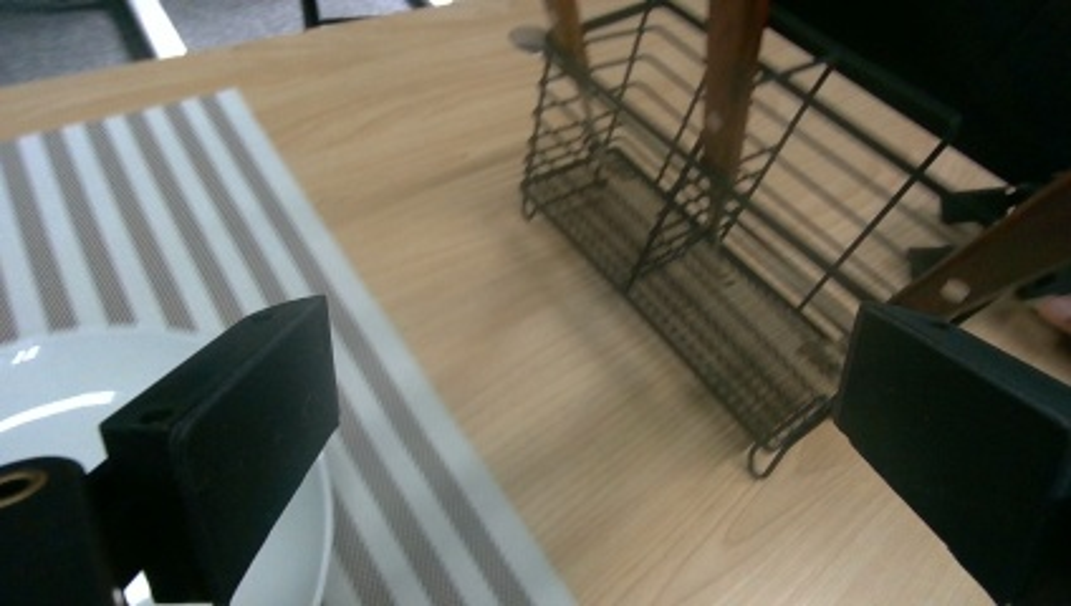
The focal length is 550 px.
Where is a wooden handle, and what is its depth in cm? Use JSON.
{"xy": [733, 29], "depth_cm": 15.3}
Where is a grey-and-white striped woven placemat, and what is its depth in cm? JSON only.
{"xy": [165, 233], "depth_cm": 30.5}
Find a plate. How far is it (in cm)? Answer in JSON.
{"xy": [77, 372], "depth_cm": 24.1}
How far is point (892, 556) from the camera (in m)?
0.26
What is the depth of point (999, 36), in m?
1.04
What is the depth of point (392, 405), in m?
0.27
